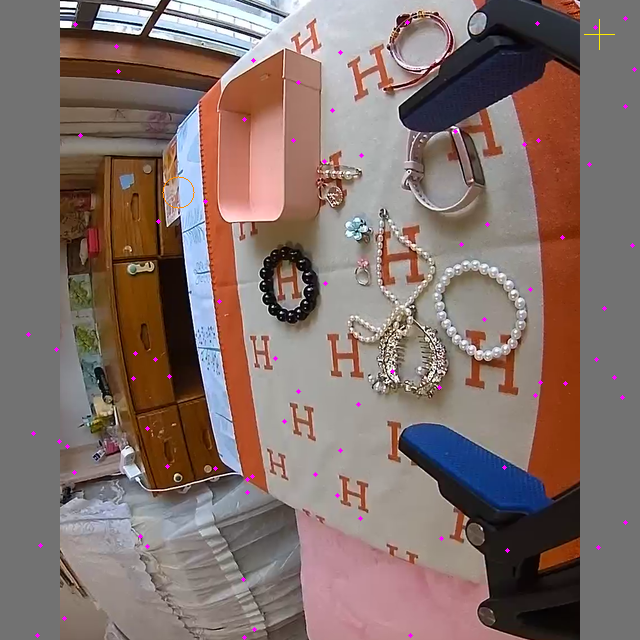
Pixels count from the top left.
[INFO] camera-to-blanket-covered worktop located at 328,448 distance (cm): 39
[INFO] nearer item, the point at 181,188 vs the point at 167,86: point at 181,188
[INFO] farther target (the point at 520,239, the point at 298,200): point at 298,200
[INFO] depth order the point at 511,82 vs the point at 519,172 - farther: point at 519,172
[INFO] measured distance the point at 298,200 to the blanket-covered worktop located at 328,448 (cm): 28
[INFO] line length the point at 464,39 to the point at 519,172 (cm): 12
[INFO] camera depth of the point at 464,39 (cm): 19
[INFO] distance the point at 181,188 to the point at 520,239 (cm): 57
